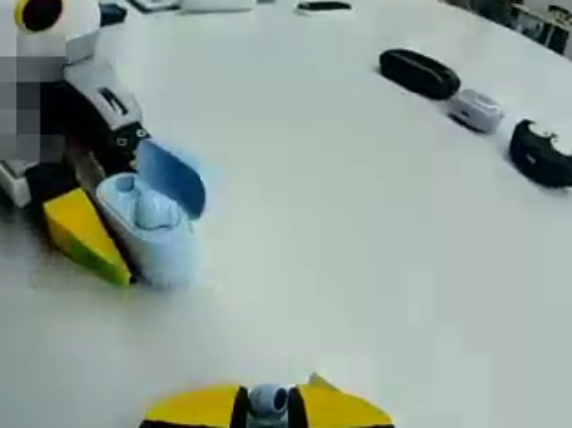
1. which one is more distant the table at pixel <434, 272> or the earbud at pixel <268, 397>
table
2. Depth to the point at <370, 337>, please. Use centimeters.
15.2
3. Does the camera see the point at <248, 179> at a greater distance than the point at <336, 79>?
No.
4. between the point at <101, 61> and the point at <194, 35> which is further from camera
point at <194, 35>
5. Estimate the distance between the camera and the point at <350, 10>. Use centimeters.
63.3
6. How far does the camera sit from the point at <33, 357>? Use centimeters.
12.4
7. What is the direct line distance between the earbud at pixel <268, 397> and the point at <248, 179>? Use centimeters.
13.7
